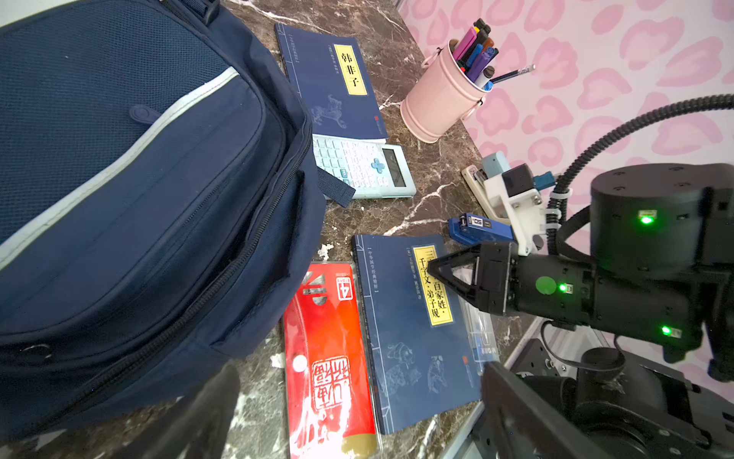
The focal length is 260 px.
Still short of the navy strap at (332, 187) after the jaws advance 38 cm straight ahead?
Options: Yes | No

No

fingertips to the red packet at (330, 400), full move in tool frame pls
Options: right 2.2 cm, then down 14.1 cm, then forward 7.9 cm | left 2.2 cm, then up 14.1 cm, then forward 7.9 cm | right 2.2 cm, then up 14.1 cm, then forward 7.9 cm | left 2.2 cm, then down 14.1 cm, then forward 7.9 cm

left 2.2 cm, then down 14.1 cm, then forward 7.9 cm

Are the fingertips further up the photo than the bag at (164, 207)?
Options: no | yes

no

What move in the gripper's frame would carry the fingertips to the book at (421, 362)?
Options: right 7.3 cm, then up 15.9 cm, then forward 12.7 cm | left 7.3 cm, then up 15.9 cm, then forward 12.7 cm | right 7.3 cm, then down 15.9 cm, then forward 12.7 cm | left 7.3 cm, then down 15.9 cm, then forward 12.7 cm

right 7.3 cm, then down 15.9 cm, then forward 12.7 cm

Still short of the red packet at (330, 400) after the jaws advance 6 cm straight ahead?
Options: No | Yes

Yes

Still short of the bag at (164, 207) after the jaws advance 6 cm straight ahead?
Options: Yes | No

Yes

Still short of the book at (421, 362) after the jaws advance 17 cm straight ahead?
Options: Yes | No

No

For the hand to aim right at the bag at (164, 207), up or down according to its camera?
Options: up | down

up

